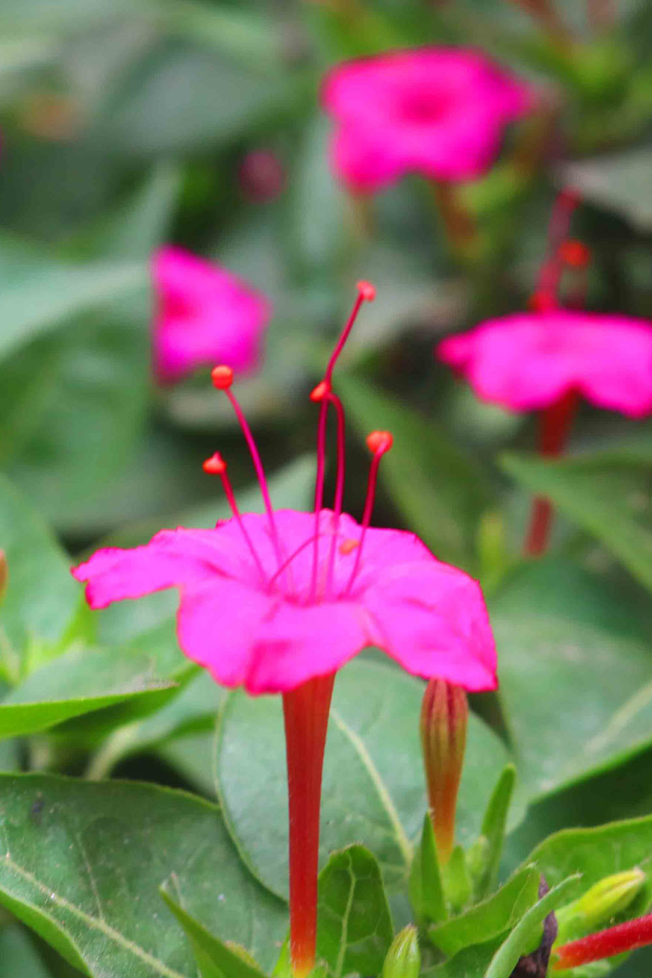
- Give the depth of the stamen filament at column 224, row 385 relative to the camera. I need it in inches.
- Roughly 4.4in.
- distance the stamen filament at column 224, row 385 and the stamen at column 322, row 422
I need it in inches.
- Roughly 0.3in.
